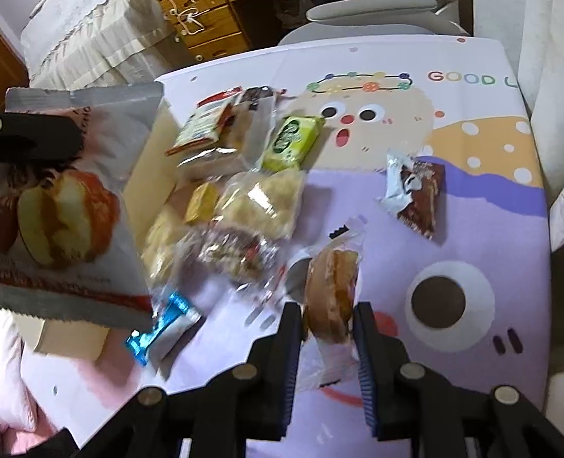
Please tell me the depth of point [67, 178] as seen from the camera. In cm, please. Its depth is about 9.6 centimeters.
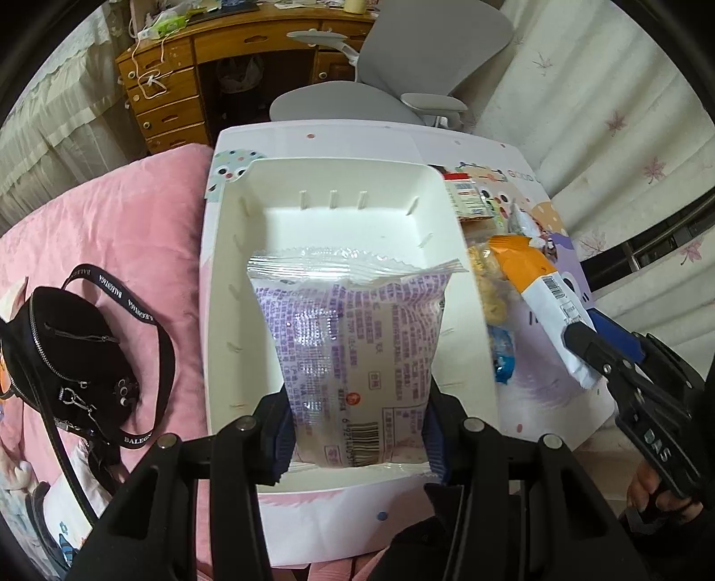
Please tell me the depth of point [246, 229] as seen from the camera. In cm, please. Its depth is about 31.9 centimeters.
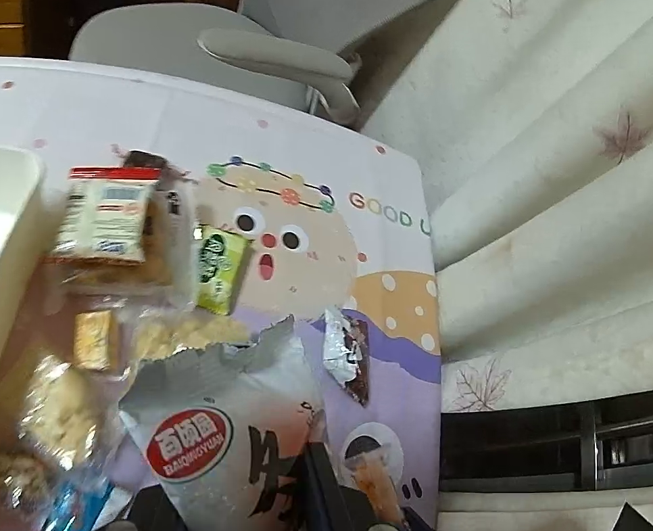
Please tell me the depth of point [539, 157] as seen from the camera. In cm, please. Its depth is about 36.4 centimeters.
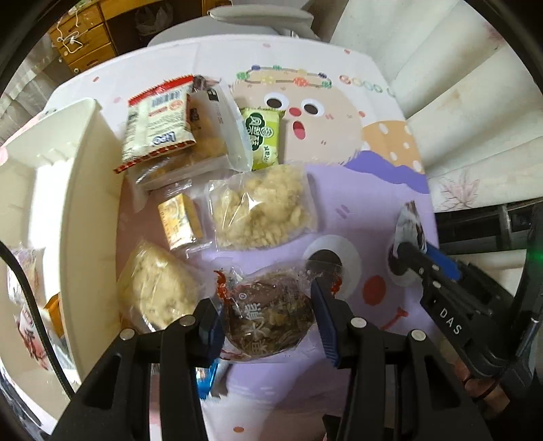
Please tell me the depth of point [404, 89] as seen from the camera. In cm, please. Its depth is about 23.8 centimeters.
